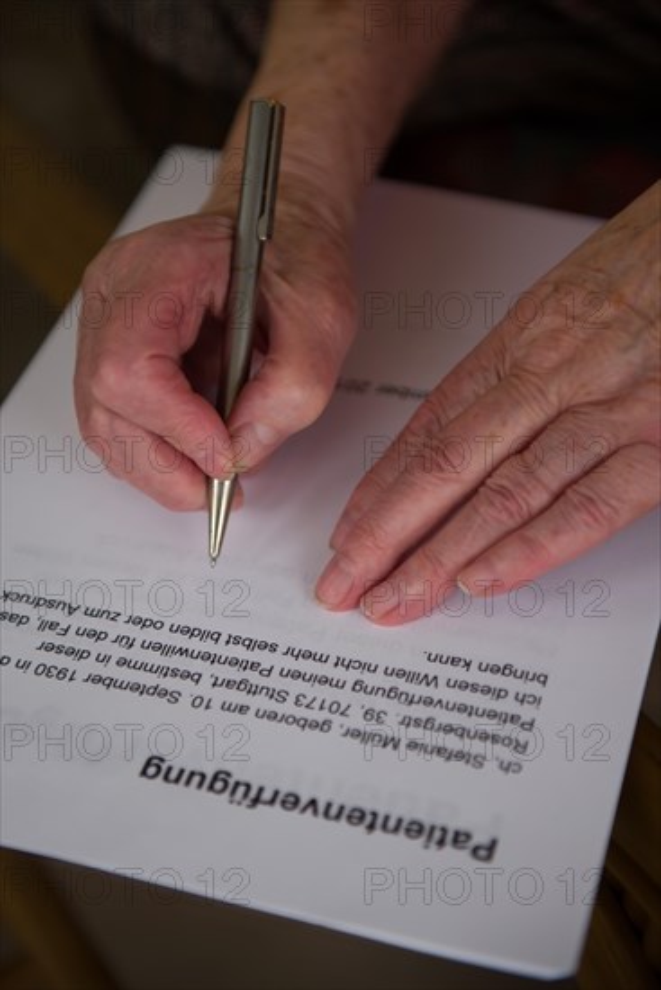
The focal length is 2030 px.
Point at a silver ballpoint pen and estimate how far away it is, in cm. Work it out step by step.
Pixel: (245, 283)
Edges: (213, 560), (267, 99)
Size in the image = √((267 − 213)² + (560 − 99)²) = 464 px
True size ≈ 13.0 cm
Depth = focal length × true size ÷ size in the image = 2030 × 13.0 ÷ 464 = 56.9 cm
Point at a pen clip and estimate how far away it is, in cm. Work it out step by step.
Pixel: (271, 173)
Edges: (263, 240), (278, 103)
Size in the image = √((278 − 263)² + (240 − 103)²) = 138 px
True size ≈ 3.9 cm
Depth = focal length × true size ÷ size in the image = 2030 × 3.9 ÷ 138 = 57.4 cm
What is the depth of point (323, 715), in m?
0.53
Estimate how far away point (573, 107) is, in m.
0.76
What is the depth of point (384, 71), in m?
0.69
